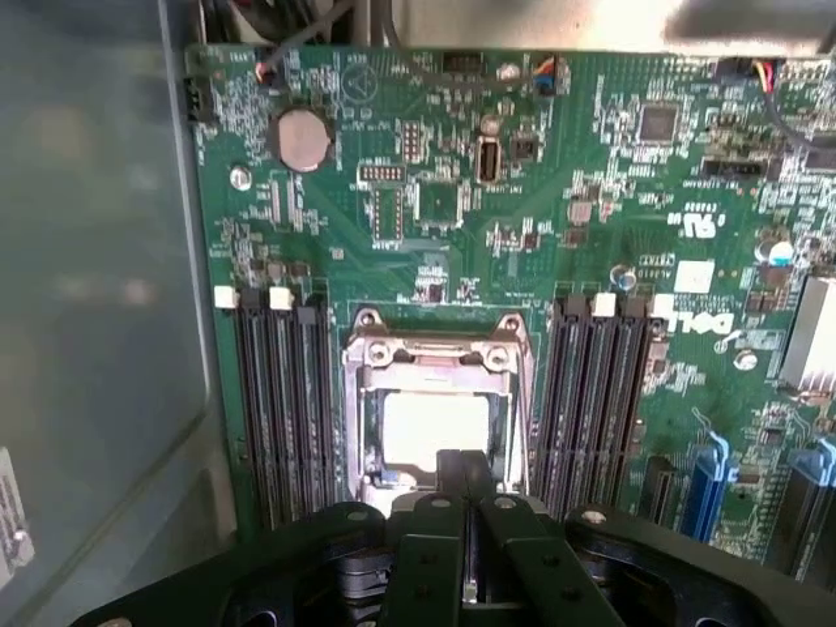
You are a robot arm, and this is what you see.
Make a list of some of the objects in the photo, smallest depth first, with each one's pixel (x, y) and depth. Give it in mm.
- green motherboard: [547, 190]; 182 mm
- silver heatsink: [809, 363]; 187 mm
- black RAM slot: [561, 325]; 193 mm
- black RAM slot: [600, 331]; 194 mm
- black RAM slot: [315, 325]; 198 mm
- metal bracket: [499, 363]; 198 mm
- black RAM slot: [628, 363]; 199 mm
- blue connector slot: [715, 469]; 199 mm
- black RAM slot: [567, 358]; 200 mm
- black RAM slot: [250, 327]; 201 mm
- black RAM slot: [660, 473]; 208 mm
- black RAM slot: [314, 382]; 212 mm
- black RAM slot: [805, 504]; 214 mm
- black RAM slot: [307, 468]; 225 mm

